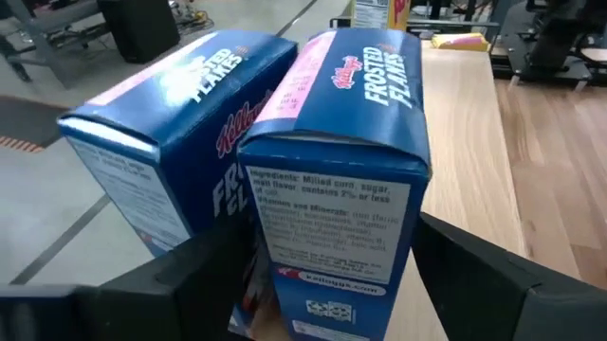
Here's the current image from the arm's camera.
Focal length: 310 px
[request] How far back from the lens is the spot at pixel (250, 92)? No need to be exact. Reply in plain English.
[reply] Approximately 10 centimetres.
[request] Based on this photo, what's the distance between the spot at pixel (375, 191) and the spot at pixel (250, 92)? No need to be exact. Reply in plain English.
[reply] roughly 5 centimetres
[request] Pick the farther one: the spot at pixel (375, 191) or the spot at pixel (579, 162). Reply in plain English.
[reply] The spot at pixel (579, 162) is the farther one.
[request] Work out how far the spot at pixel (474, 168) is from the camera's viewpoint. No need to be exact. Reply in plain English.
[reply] Maybe 23 centimetres.
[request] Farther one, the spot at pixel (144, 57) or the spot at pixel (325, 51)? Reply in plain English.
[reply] The more distant is the spot at pixel (144, 57).
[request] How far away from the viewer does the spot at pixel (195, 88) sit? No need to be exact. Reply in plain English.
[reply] That's 9 centimetres.
